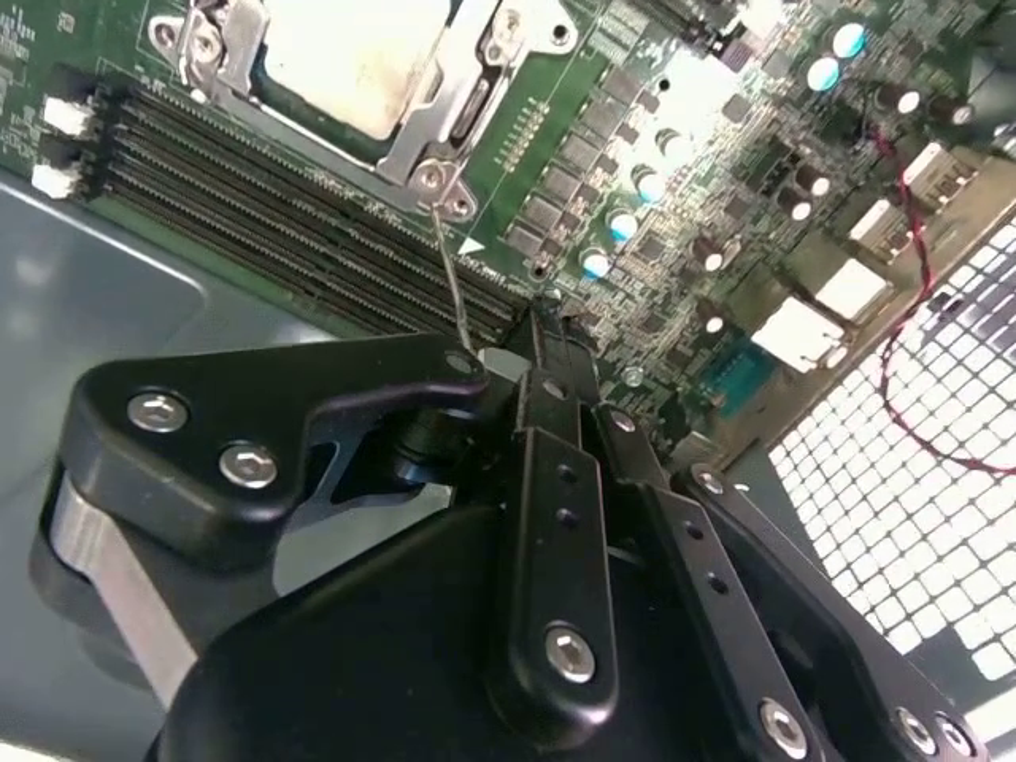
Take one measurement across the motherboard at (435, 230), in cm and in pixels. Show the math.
Real span ≈ 24.9 cm
Endpoints: (129, 230), (989, 230)
Span in pixels = 989 - 129 = 860 px
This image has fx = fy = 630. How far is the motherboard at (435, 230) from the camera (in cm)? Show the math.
Distance = focal length × real span / span in pixels = 630 × 24.9 / 860 = 18.2 cm
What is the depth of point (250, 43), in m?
0.167
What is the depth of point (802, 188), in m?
0.181
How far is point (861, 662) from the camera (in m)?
0.084
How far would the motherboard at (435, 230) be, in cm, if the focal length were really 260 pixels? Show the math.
Distance = focal length × real span / span in pixels = 260 × 24.9 / 860 = 7.5 cm
